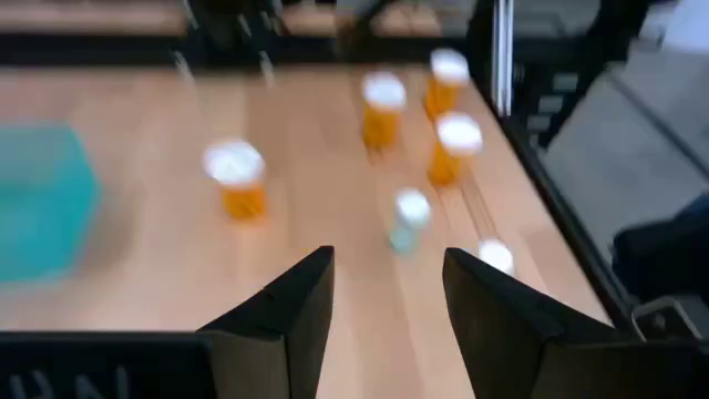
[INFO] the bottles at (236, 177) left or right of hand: Left
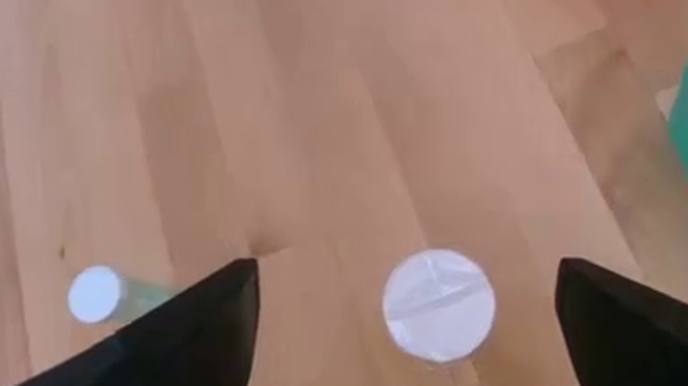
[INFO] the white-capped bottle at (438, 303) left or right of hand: Right
